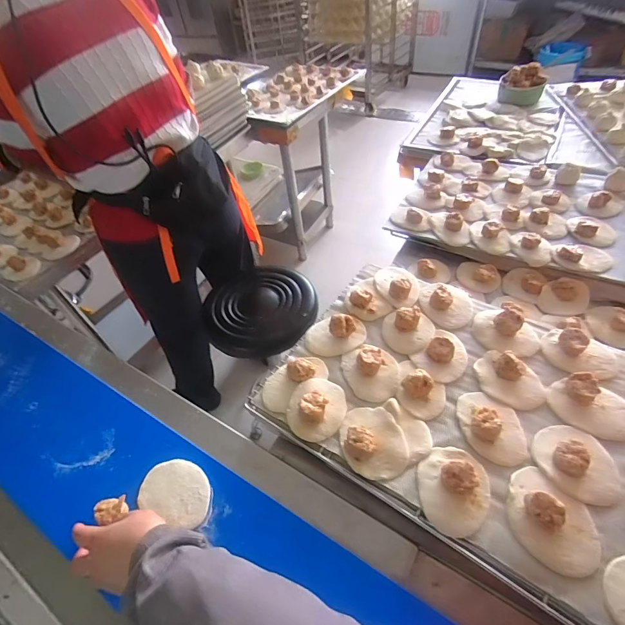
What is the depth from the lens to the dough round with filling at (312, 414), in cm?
55.9
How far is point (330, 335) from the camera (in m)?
0.63
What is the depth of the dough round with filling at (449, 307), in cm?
67.0
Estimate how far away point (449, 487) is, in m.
0.45
